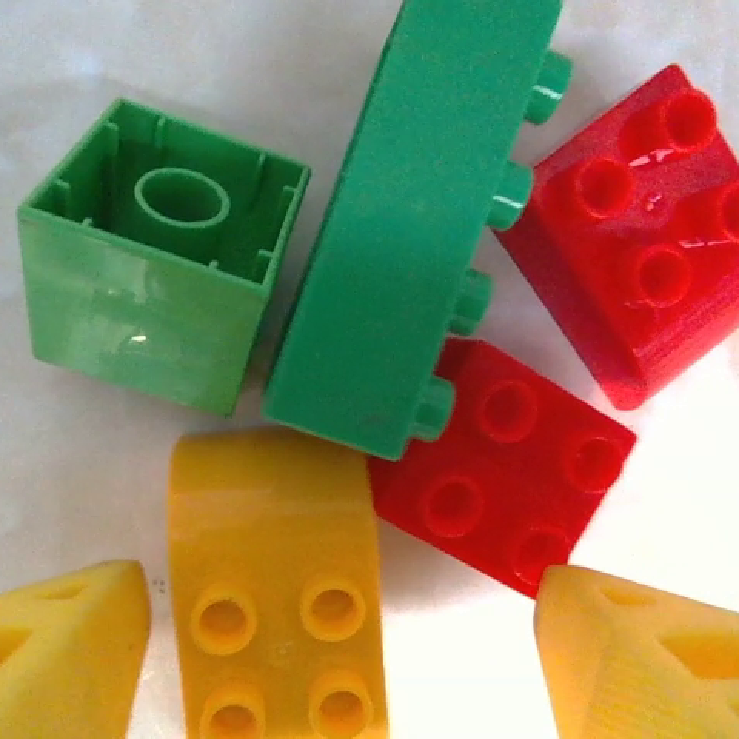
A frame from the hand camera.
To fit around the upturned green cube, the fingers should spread 3 cm.
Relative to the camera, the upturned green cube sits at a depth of 7 cm.
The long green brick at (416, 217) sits 8 cm from the camera.
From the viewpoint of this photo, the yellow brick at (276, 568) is 9 cm away.
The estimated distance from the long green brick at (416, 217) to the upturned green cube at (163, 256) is 3 cm.
